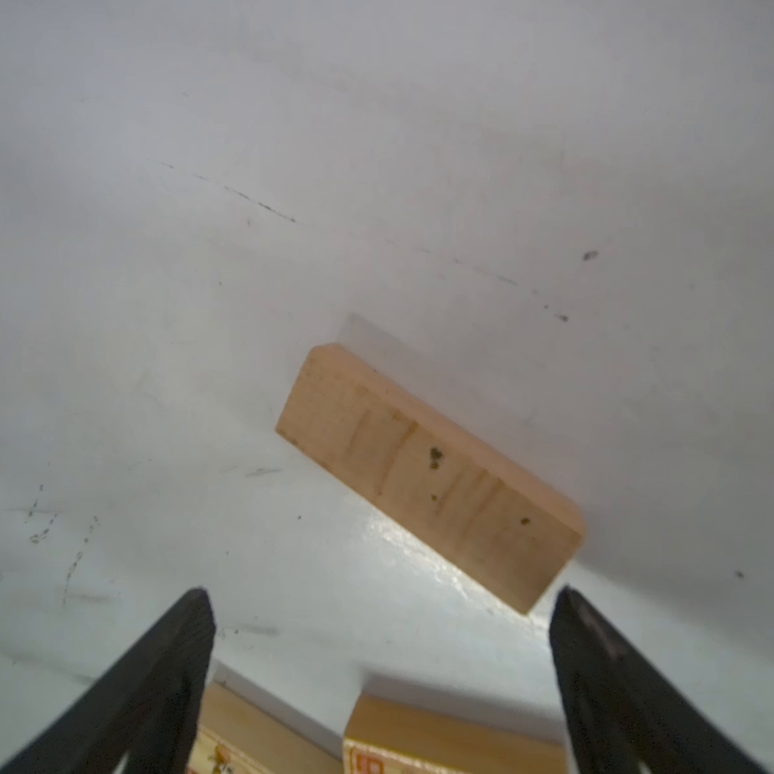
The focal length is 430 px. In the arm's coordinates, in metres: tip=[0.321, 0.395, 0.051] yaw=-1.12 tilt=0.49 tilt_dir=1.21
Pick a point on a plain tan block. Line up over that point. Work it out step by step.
Plain tan block: at (429, 469)
Going straight down, the gripper lands at: (411, 543)
Offset right in the image ~ 0.008 m
Offset up in the image ~ 0.026 m
Image right, in the arm's axes = (cos(yaw), sin(yaw)) = (cos(-1.12), sin(-1.12)) = (0.436, -0.900)
Image up, in the arm's axes = (-sin(yaw), cos(yaw)) = (0.900, 0.436)
Move = offset right * image right + offset up * image up = 0.008 * (0.436, -0.900) + 0.026 * (0.900, 0.436) = (0.027, 0.004) m
Target = tip + move = (0.321, 0.395) + (0.027, 0.004) = (0.348, 0.399) m
Length of the move = sqrt(0.027**2 + 0.004**2) = 0.027 m
Lined up before moving (within 0.02 m)? 0.027 >= 0.02, so no
